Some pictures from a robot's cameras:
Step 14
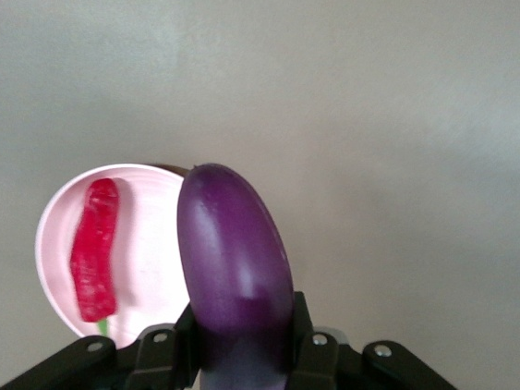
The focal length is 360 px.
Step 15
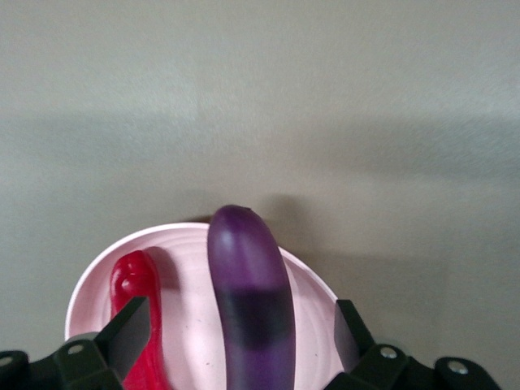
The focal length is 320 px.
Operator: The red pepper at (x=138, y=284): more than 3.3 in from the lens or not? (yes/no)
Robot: yes
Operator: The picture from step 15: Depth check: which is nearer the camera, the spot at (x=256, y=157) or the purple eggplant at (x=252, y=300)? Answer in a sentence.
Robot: Between the spot at (x=256, y=157) and the purple eggplant at (x=252, y=300), the one closer to the camera is the purple eggplant at (x=252, y=300).
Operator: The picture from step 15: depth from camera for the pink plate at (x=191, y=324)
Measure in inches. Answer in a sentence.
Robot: The camera sees the pink plate at (x=191, y=324) at a depth of 8.6 in.
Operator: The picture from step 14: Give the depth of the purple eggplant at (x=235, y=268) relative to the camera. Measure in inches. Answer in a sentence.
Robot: The distance between the lens and the purple eggplant at (x=235, y=268) is 4.4 in.
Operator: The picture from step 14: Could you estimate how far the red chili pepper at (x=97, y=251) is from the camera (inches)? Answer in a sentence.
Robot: The red chili pepper at (x=97, y=251) has a depth from the camera of 12.6 in.
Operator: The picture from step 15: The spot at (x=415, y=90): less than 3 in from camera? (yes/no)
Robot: no
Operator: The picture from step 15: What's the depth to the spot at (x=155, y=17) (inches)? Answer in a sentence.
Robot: The z-distance from the camera to the spot at (x=155, y=17) is 7.2 in.
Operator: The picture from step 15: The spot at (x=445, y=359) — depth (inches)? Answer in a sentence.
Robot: The camera sees the spot at (x=445, y=359) at a depth of 3.9 in.
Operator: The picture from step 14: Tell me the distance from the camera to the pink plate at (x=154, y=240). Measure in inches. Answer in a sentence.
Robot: The pink plate at (x=154, y=240) appears at a camera distance of 13.5 in.
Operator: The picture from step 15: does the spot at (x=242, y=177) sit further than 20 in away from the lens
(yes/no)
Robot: no
